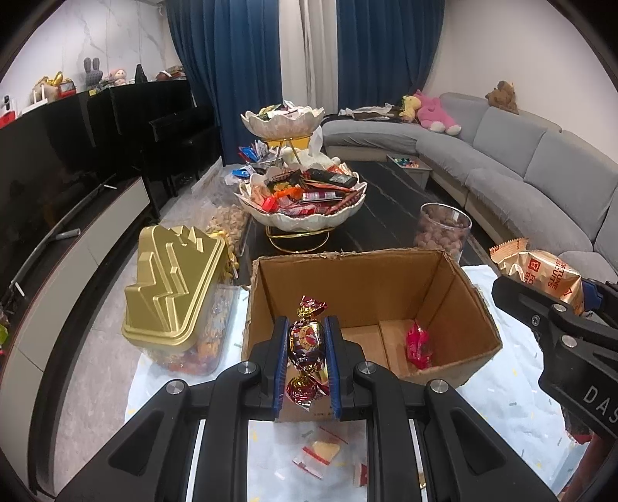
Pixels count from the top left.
Roughly how far is the foil-wrapped candy at pixel [306, 340] from the open cardboard box at pixel [371, 278] in the actual scene?
Answer:
7.6 in
Please estimate how far the red snack packet at pixel [419, 346] lies from the spot at pixel [407, 117].
Answer:
93.3 in
The red snack packet at pixel [419, 346] — depth?
Answer:
10.6 in
Determine whether the open cardboard box at pixel [371, 278] is located at a distance greater than 27 in from the camera. Yes or no?
Answer:
No
With the spot at pixel [411, 403] as zero, what's the depth of the spot at pixel [382, 98]?
Answer:
77.6 in
What depth would a depth sensor at the camera report for the foil-wrapped candy at pixel [306, 340]?
Answer:
4.3 in
